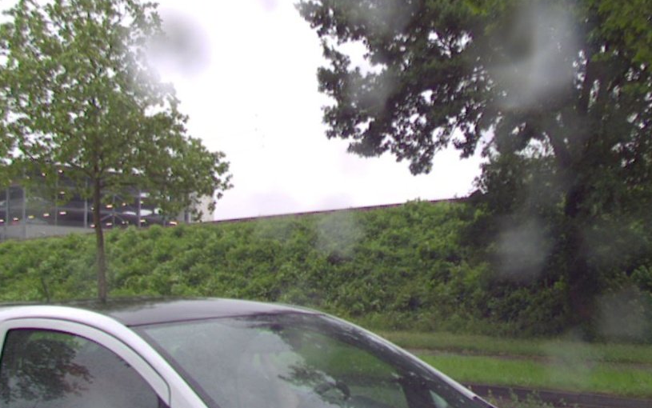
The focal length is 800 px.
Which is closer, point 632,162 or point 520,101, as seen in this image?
point 520,101

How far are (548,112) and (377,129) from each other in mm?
7033

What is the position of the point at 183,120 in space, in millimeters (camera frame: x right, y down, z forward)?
(-3831, -2158, 21633)

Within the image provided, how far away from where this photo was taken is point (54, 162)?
23022 mm

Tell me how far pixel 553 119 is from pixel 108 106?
11582 millimetres

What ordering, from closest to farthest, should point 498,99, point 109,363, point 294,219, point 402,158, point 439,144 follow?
1. point 109,363
2. point 498,99
3. point 439,144
4. point 402,158
5. point 294,219

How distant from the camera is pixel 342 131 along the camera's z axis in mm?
25355

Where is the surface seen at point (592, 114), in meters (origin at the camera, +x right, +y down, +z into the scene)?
(8.01, -2.60, 24.52)

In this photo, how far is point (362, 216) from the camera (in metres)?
40.1

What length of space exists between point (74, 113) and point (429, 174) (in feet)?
34.5

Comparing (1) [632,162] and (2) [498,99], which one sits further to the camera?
(1) [632,162]

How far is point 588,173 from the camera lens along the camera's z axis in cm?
2166

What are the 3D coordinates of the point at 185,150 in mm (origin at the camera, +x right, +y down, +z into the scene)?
(-3977, -1440, 22604)

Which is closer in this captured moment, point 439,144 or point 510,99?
point 510,99

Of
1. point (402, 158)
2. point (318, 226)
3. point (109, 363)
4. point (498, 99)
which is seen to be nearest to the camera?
point (109, 363)

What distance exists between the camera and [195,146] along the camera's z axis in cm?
2444

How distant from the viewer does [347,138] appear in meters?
25.8

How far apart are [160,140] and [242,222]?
90.9ft

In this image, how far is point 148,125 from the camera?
21.6 meters

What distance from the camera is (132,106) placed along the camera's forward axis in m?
25.1

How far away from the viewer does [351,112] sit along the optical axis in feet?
81.7

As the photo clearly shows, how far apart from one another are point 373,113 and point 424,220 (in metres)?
15.3

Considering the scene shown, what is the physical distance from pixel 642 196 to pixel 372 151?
27.3 feet
